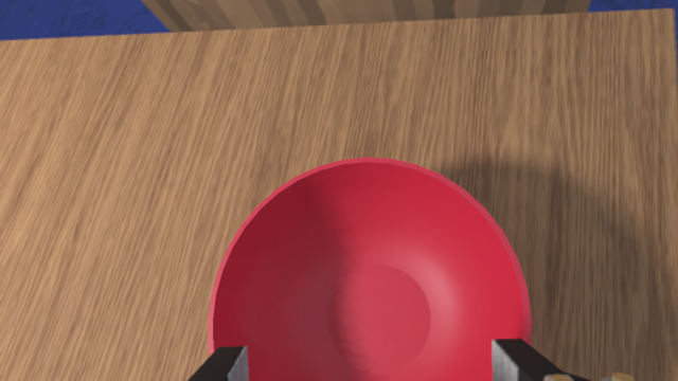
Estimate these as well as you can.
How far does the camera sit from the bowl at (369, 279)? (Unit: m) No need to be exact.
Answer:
0.27 meters
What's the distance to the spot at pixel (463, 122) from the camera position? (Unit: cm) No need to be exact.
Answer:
30 centimeters
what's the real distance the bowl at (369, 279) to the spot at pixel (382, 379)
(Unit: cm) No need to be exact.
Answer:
6 centimeters
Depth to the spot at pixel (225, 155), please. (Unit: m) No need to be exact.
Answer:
0.35 meters
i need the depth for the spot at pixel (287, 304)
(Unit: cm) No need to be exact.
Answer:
27 centimeters
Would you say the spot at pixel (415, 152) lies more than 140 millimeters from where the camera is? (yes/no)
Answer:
yes
